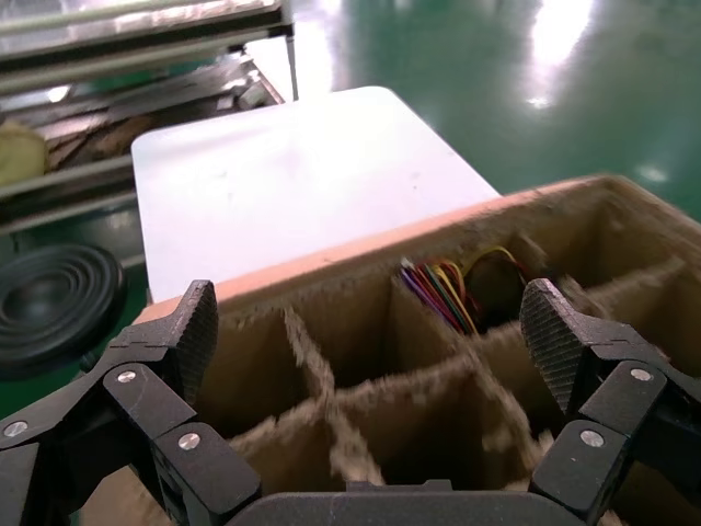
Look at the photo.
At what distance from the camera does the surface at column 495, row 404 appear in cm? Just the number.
24.5
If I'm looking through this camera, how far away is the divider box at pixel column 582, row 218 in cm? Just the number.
35.8
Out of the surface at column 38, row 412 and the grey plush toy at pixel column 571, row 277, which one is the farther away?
not in frame
